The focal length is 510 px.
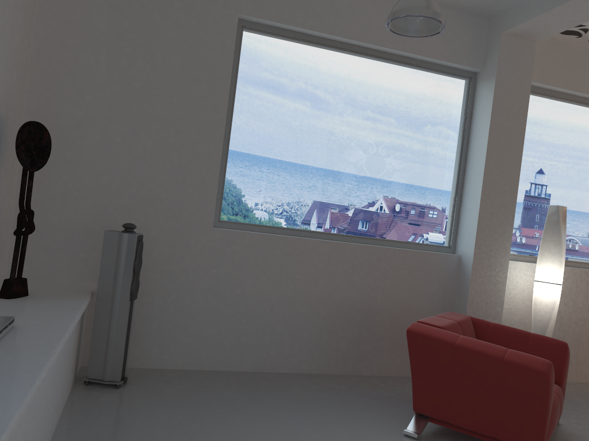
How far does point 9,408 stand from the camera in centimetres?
164

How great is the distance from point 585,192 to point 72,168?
5.08m

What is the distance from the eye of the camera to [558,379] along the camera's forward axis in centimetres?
377

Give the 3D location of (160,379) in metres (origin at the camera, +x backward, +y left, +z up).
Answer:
(-3.93, 1.03, -1.23)

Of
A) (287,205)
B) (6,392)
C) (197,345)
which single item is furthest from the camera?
(287,205)

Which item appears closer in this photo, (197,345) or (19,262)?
(19,262)

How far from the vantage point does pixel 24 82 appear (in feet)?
12.2

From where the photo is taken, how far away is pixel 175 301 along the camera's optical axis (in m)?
4.20

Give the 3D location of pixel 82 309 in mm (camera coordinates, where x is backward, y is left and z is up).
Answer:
(-3164, 1315, -555)

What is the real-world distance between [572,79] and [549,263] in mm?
1961

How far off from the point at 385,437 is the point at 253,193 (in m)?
2.23

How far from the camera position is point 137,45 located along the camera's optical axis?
404cm

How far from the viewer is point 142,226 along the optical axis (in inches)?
162

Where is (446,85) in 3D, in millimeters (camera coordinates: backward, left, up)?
(-4958, -1473, 1311)

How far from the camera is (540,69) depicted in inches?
201

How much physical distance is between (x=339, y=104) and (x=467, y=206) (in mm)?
1579

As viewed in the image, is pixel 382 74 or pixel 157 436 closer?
pixel 157 436

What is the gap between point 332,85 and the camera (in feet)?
15.2

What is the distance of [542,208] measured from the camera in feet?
17.5

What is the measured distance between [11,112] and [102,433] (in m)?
2.20

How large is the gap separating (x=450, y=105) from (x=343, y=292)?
6.94 feet

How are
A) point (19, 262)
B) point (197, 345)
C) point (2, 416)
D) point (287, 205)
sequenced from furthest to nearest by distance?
point (287, 205) → point (197, 345) → point (19, 262) → point (2, 416)

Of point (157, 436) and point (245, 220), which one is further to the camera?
point (245, 220)
